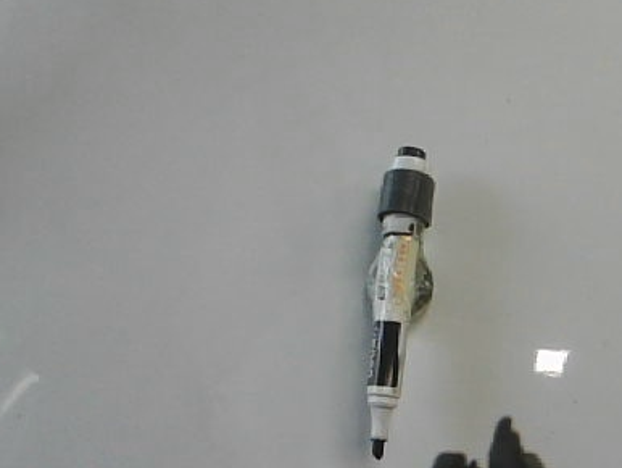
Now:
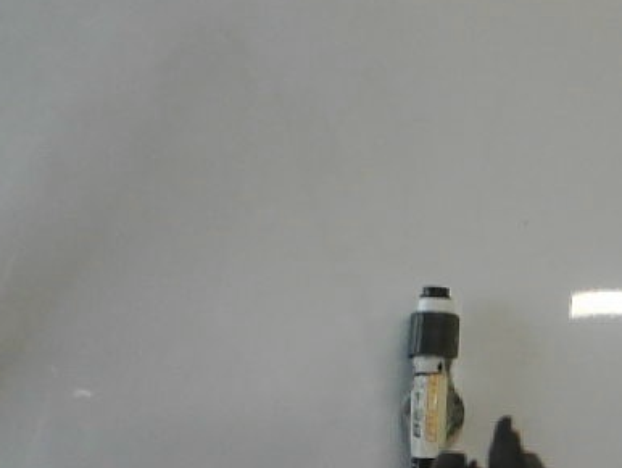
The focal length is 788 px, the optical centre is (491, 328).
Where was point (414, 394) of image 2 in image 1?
[382, 255]
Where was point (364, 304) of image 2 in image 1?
[336, 185]
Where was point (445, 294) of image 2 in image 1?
[421, 155]
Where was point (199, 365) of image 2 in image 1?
[156, 236]
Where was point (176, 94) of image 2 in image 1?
out of view
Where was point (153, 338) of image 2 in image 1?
[110, 205]
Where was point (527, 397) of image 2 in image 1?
[499, 292]
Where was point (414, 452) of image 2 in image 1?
[378, 315]
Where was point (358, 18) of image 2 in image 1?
out of view
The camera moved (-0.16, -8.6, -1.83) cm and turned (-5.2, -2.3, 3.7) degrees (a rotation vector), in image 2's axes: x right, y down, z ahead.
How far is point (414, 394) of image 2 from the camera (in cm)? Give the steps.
Match in image 1: (382, 255)
Lens distortion: small
Without the rotation = (382, 255) rotated by (5.2, 2.3, -3.7) degrees = (406, 189)
Disparity in y = 189 - 394 = -205 px
Pixels from centre = 189 - 328 = -139 px
Depth = (focal length × move down - pixels from centre × move ahead) / disparity = (788 × (-8.6) - (-139) × (-1.83)) / (-205) = (-6776.8 - 254.37) / (-205) = -7031.17 / (-205) = 34.3 cm
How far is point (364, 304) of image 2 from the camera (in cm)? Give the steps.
Match in image 1: (336, 185)
Lens distortion: small
Without the rotation = (336, 185) rotated by (5.2, 2.3, -3.7) degrees = (354, 121)
Disparity in y = 121 - 304 = -183 px
Pixels from centre = 121 - 328 = -207 px
Depth = (focal length × move down - pixels from centre × move ahead) / disparity = (788 × (-8.6) - (-207) × (-1.83)) / (-183) = (-6776.8 - 378.81) / (-183) = -7155.61 / (-183) = 39.1 cm
